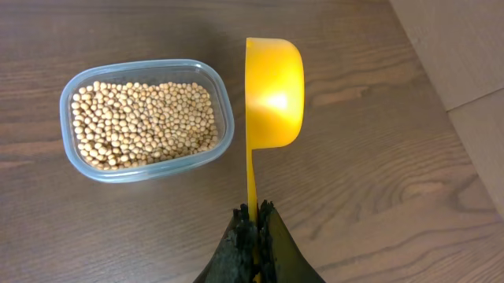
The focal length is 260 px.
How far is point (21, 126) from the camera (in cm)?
28.2
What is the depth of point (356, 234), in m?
0.356
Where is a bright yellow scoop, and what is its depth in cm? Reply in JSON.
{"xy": [272, 114], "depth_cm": 12.0}
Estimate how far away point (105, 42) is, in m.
0.339
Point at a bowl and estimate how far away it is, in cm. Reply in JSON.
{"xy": [154, 71], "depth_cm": 27.5}
